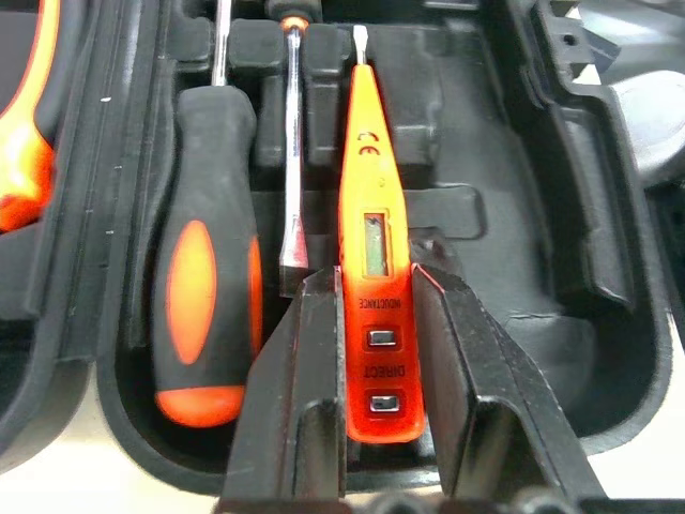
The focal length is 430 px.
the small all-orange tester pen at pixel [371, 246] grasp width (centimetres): 1.6
